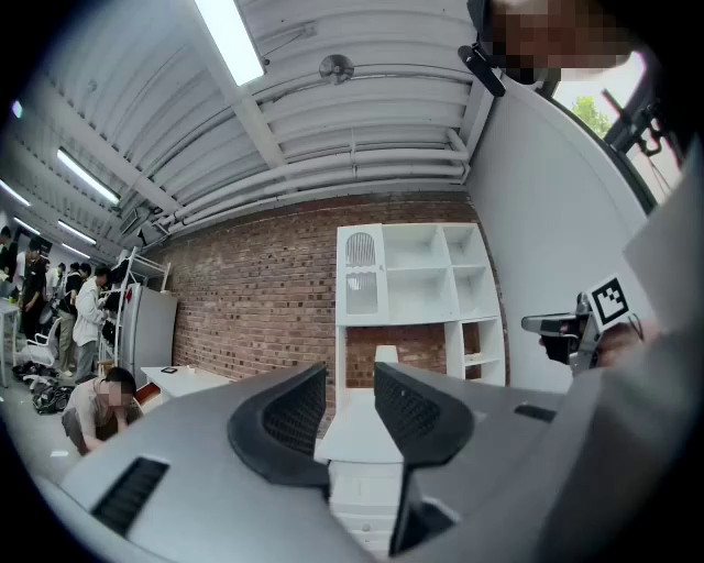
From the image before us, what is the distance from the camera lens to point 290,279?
4.658ft

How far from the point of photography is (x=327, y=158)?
1198mm

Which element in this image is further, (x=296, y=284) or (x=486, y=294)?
(x=296, y=284)

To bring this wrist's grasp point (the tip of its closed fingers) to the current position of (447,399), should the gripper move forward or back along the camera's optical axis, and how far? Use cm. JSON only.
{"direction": "back", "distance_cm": 5.9}

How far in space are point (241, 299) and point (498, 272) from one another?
2.352m

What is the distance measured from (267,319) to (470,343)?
1.655 metres

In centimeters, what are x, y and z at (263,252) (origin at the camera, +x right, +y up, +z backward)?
(-89.9, 28.7, -155.9)

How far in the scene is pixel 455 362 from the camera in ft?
2.789

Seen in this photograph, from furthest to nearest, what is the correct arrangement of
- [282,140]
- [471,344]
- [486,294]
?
[282,140] → [471,344] → [486,294]

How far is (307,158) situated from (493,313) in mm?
2144

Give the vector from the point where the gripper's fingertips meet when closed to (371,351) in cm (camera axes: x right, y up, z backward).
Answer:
(13.2, -46.5, -104.4)

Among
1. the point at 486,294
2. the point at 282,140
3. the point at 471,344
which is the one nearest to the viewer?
the point at 486,294

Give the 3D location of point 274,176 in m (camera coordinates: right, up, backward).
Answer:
(-0.706, 0.950, -1.288)

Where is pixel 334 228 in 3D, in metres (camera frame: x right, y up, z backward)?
(-0.161, 0.495, -1.518)

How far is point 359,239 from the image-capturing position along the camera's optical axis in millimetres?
1070

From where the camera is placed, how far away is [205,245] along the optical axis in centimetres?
176.7

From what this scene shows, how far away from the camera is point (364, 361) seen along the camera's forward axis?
3.739 ft

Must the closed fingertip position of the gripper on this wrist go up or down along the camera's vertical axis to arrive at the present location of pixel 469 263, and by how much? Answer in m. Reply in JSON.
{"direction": "up", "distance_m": 0.186}

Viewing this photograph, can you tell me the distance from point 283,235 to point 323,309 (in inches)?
34.64

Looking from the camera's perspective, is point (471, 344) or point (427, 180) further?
point (427, 180)

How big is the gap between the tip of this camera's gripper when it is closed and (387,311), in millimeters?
823

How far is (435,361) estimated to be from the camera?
1.065m

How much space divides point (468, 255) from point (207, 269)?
269.5 cm

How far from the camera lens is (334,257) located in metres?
1.422

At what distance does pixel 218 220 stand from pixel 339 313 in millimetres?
2223

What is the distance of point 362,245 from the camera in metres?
1.053
